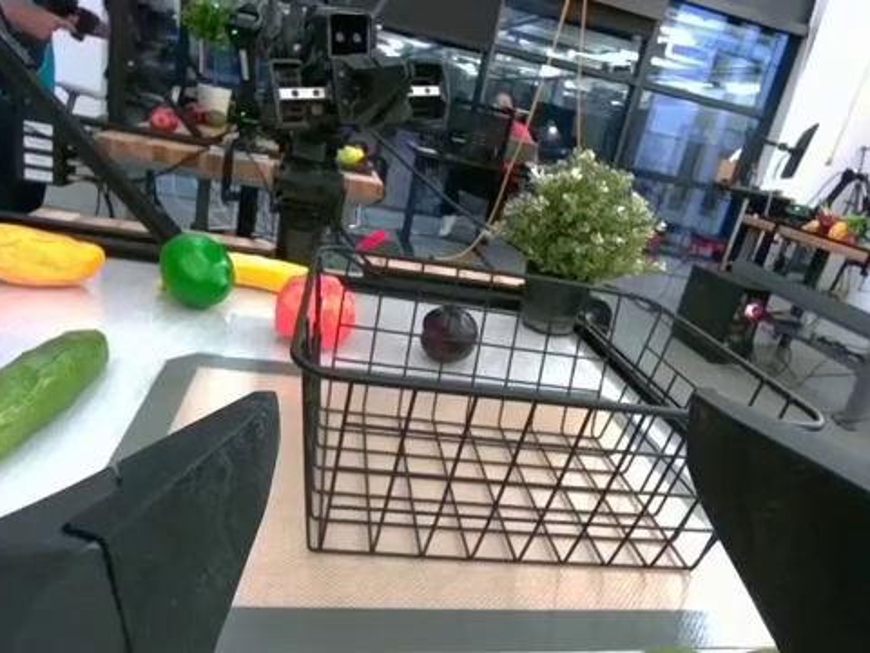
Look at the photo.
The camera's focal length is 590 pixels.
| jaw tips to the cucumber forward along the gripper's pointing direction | 8.7 inches |
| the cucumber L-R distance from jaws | left 10.2 inches |
